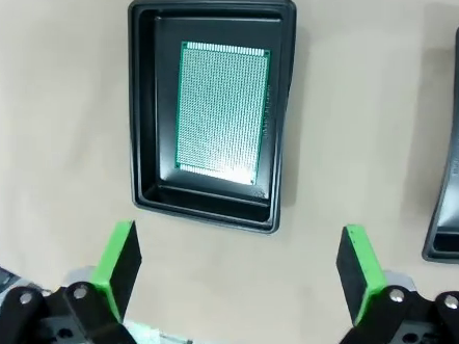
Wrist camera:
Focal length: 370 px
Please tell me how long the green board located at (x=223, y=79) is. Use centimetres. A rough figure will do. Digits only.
12

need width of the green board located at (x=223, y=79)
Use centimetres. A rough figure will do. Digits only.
8

